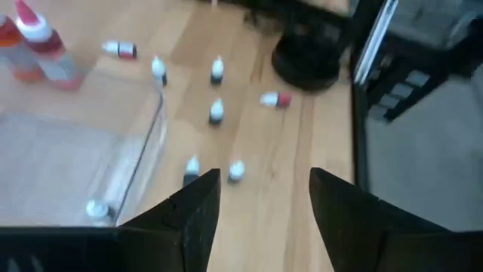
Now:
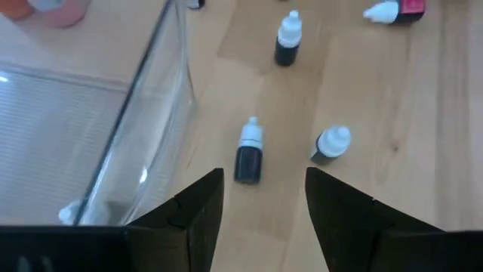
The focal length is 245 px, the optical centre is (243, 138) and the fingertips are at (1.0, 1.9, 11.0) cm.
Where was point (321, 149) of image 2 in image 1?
[230, 175]
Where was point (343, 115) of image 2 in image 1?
[246, 157]
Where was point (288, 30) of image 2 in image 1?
[216, 110]
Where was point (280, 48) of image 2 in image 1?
[211, 119]
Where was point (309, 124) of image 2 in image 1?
[226, 161]
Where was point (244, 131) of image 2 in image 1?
[188, 166]
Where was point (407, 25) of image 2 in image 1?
[283, 108]
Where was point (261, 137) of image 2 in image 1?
[198, 170]
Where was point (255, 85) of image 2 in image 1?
[196, 138]
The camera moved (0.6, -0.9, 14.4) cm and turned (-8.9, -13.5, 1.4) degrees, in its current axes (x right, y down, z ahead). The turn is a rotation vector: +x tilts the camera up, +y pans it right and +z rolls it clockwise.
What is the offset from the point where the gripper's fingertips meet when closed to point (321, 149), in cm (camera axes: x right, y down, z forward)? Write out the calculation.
In image 1: (230, 175)
Lens distortion: small
Without the rotation = (230, 175) rotated by (8.9, 13.5, -1.4) degrees = (289, 136)
Shift in x = 289 - 321 = -32 px
Pixels from centre = 289 - 243 = 46 px
Depth = (focal length * move right - pixels from centre * move ahead) / shift = (245 * 0.6 - 46 * 14.4) / (-32) = (147 - 662.4) / (-32) = -515.4 / (-32) = 16.1 cm
Right of the camera = (x - centre x) * depth / focal length = (321 - 243) * 16.1 / 245 = 5.1 cm
Down from the camera = (y - centre y) * depth / focal length = (149 - 138) * 16.1 / 245 = 0.7 cm
From the fingertips = (right, down, depth) - fingertips = (5.1, 0.7, 16.1) - (1.0, 1.9, 11.0) = (4.1, -1.2, 5.1) cm
If I closed now, would that point be between the fingertips? no
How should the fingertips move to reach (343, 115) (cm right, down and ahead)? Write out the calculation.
In image 1: (246, 157)
Lens distortion: small
Without the rotation = (246, 157) rotated by (8.9, 13.5, -1.4) degrees = (305, 118)
Shift in x = 305 - 343 = -38 px
Pixels from centre = 305 - 243 = 62 px
Depth = (focal length * move right - pixels from centre * move ahead) / shift = (245 * 0.6 - 62 * 14.4) / (-38) = (147 - 892.8) / (-38) = -745.8 / (-38) = 19.6 cm
Right of the camera = (x - centre x) * depth / focal length = (343 - 243) * 19.6 / 245 = 8.0 cm
Down from the camera = (y - centre y) * depth / focal length = (115 - 138) * 19.6 / 245 = -1.8 cm
From the fingertips = (right, down, depth) - fingertips = (8.0, -1.8, 19.6) - (1.0, 1.9, 11.0) = (7.0, -3.7, 8.6) cm
If I closed now, would that point be between the fingertips? no
